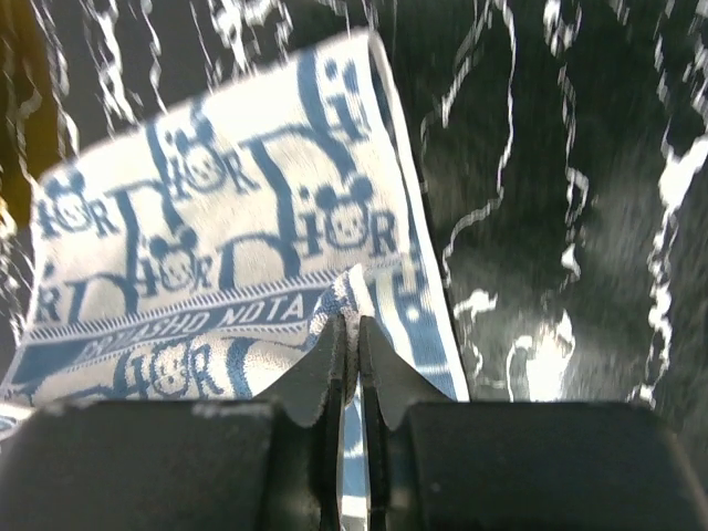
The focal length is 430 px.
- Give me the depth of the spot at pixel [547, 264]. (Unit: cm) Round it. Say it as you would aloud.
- twenty centimetres
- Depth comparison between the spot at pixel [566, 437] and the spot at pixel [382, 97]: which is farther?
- the spot at pixel [382, 97]
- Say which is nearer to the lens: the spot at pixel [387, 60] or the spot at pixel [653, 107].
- the spot at pixel [653, 107]
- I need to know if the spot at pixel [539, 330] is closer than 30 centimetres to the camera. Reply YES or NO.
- YES
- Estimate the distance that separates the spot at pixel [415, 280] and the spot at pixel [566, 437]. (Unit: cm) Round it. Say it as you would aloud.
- nineteen centimetres
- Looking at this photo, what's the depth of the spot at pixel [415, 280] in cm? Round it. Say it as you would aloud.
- twenty-two centimetres
